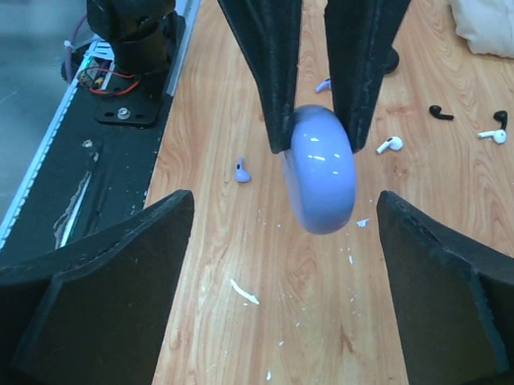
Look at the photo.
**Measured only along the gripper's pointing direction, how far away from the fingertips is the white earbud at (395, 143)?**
~0.216 metres.

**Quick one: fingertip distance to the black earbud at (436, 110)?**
~0.389 metres.

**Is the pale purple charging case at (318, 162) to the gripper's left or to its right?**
Right.

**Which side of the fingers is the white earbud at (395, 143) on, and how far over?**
0.117 metres right.

